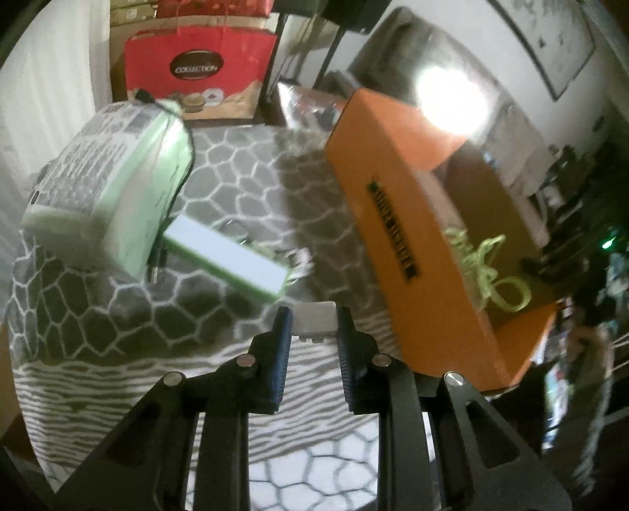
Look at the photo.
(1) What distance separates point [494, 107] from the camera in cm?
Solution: approx. 81.4 cm
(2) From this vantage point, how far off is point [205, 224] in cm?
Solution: approx. 19.0 cm
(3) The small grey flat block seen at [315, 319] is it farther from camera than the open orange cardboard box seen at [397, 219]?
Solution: no
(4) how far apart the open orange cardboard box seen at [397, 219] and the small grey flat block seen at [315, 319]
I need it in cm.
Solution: approx. 11.2 cm
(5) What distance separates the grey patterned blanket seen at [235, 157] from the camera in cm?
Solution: approx. 23.3 cm
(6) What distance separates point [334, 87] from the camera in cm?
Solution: approx. 87.5 cm
